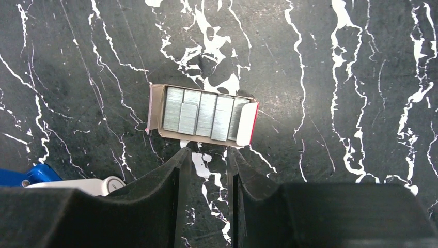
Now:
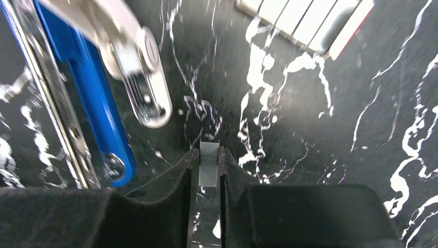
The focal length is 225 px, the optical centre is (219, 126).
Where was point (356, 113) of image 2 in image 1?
[295, 163]
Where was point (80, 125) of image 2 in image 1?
out of view
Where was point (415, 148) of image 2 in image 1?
[359, 167]
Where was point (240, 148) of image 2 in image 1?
[218, 222]
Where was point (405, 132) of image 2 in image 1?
[343, 160]
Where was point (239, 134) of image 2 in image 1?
[212, 213]
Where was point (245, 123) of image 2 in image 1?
[212, 204]
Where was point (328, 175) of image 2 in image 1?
hidden
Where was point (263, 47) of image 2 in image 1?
[198, 150]
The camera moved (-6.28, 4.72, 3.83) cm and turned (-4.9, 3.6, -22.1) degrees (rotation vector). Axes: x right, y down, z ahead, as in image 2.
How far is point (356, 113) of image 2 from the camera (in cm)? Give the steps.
In image 1: (295, 163)
Lens distortion: small
With the camera's turn undone = (295, 163) rotated by (4.9, -3.6, 22.1) degrees = (264, 166)
Shift in x = 264 - 356 = -92 px
Pixels from centre = 264 - 219 = 45 px
Depth = (focal length · move right - pixels from centre · move ahead) / shift = (225 · (-6.28) - 45 · 3.83) / (-92) = (-1413 - 172.35) / (-92) = -1585.35 / (-92) = 17.2 cm
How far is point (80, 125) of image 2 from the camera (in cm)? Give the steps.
In image 1: out of view, so can't triangulate
Estimated depth ≈ 14.6 cm
